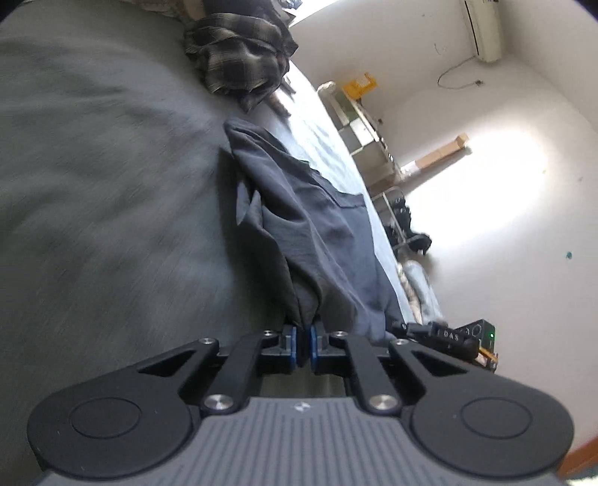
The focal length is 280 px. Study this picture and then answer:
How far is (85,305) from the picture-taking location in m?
0.104

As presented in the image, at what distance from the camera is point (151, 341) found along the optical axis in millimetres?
129

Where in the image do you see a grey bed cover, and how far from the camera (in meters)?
(111, 186), 0.142 meters

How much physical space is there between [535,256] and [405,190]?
3.830 ft

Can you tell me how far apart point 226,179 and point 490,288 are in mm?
1901

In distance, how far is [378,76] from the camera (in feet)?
7.088

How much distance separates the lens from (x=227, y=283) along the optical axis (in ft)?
0.652

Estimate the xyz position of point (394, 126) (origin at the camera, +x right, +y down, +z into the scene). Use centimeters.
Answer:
(90.0, -125.0, 234.9)

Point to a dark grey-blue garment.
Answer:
[314,224]

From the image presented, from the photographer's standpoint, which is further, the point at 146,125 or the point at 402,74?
the point at 402,74

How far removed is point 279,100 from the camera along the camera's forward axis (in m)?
0.539

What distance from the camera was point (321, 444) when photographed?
1.86 inches

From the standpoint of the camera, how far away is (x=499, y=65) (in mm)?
1826

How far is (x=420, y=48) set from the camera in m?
1.927

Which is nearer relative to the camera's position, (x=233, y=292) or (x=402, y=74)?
(x=233, y=292)

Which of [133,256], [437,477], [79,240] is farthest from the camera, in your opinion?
[133,256]

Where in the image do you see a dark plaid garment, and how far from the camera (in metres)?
(239,56), 0.309 metres

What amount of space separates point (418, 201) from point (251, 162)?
2.080 metres

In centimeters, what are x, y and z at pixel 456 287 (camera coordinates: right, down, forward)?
(107.0, 20.5, 170.5)

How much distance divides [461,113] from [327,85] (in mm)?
1372
